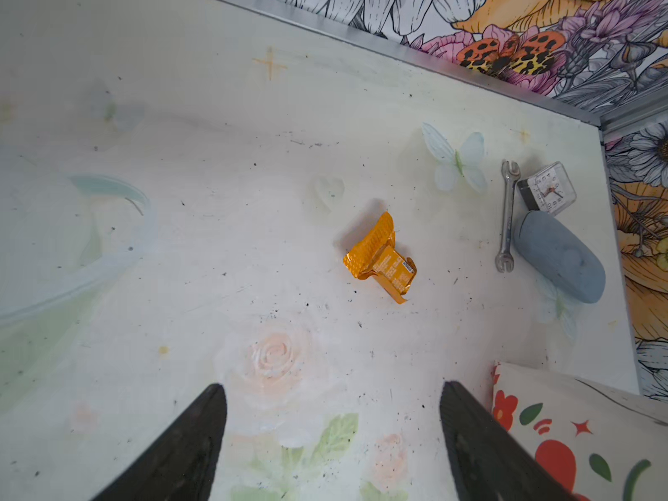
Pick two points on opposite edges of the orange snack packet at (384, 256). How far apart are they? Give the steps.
Real span: about 6.8 cm
Edges: (364, 238), (411, 281)
Span in pixels = sqrt((411 - 364)^2 + (281 - 238)^2) = 64 px
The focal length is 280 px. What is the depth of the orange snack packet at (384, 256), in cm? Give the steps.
Distance = focal length * real span / span in pixels = 280 * 6.8 / 64 = 29.8 cm
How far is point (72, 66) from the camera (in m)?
0.228
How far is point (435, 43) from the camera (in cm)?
38.8
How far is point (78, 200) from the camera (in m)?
0.217
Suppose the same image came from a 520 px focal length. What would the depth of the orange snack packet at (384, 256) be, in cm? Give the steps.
Distance = focal length * real span / span in pixels = 520 * 6.8 / 64 = 55.2 cm
